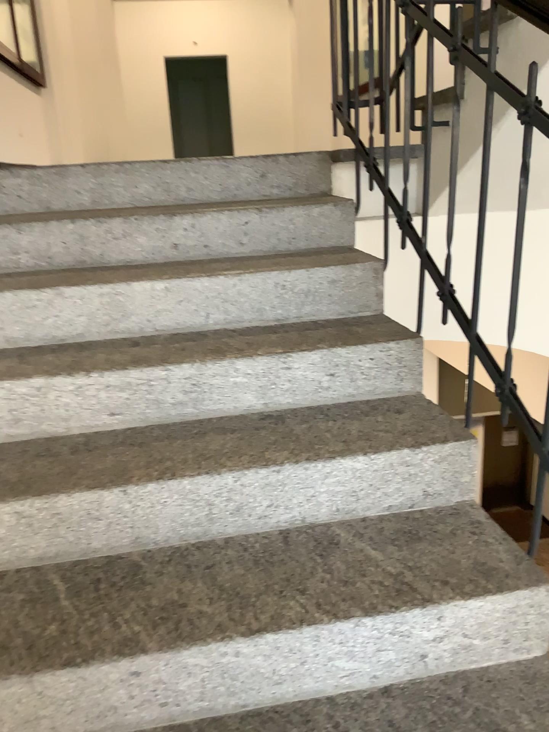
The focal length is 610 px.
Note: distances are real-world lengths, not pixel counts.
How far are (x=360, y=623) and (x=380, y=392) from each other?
67 centimetres

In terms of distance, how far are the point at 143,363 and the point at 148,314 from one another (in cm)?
28

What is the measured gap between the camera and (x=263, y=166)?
236 centimetres

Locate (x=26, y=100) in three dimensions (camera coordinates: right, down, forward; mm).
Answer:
(-1874, -1952, 4594)

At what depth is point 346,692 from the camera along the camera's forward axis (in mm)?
1100

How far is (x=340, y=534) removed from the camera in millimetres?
1286

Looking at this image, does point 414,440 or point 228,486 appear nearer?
point 228,486

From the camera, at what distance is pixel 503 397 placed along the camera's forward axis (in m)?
1.33

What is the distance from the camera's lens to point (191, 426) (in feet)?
4.89

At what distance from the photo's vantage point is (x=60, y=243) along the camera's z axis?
1916 millimetres

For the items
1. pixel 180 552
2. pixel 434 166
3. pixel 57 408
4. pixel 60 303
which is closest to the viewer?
pixel 180 552

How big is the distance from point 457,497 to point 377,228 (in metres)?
1.21

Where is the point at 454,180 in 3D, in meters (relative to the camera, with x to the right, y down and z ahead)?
(0.65, -0.64, 2.18)

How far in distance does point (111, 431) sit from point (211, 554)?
1.40 ft

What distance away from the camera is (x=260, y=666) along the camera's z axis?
1.05 m

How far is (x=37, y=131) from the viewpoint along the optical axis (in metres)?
4.82

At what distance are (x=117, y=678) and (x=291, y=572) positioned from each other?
1.17ft

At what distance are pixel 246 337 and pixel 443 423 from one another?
578mm

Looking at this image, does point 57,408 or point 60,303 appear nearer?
point 57,408

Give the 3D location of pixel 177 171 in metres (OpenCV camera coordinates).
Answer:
(-0.36, -0.69, 2.26)

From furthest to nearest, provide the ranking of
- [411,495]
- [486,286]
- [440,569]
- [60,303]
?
1. [486,286]
2. [60,303]
3. [411,495]
4. [440,569]

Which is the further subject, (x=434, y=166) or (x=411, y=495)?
(x=434, y=166)

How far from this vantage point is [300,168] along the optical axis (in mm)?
2348
